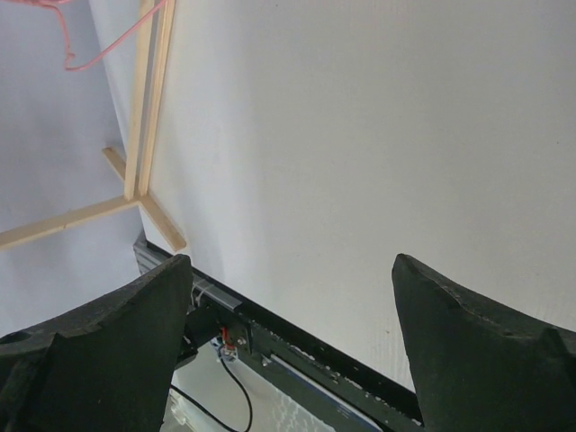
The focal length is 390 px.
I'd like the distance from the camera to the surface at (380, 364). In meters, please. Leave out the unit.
0.464
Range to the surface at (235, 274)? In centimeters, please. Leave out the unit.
63.2
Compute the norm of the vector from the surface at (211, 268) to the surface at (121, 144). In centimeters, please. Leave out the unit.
36.2
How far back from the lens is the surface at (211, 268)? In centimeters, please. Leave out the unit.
68.2
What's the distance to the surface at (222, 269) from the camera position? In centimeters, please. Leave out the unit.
65.6
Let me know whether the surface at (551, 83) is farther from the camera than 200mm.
yes
